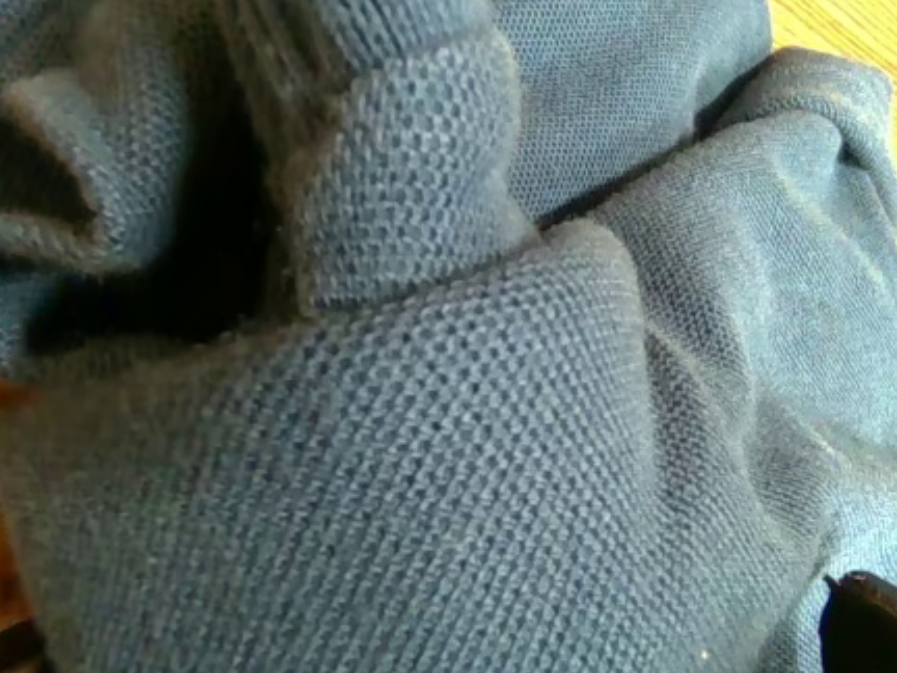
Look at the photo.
the cloth at [418, 252] lateral position vs fingertips: left 0.8 centimetres
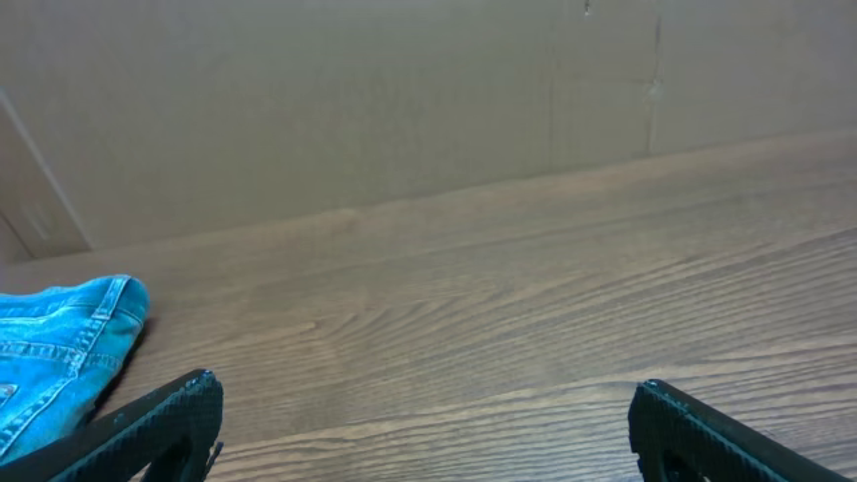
the blue cloth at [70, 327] lateral position vs fingertips: left 29.6 centimetres
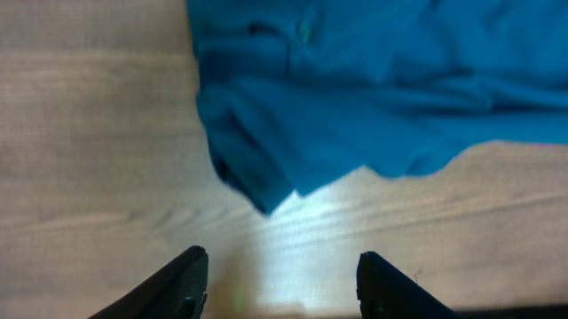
the blue cloth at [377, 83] lateral position vs fingertips: right 8.3 centimetres
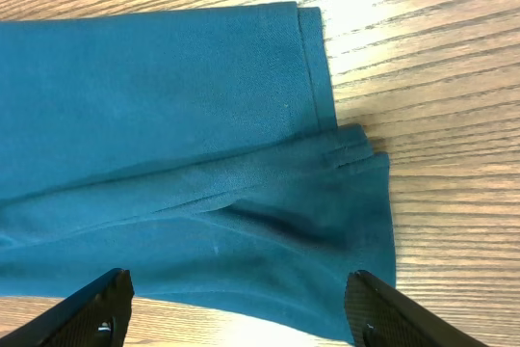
the blue cloth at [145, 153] lateral position vs fingertips: left 7.6 centimetres
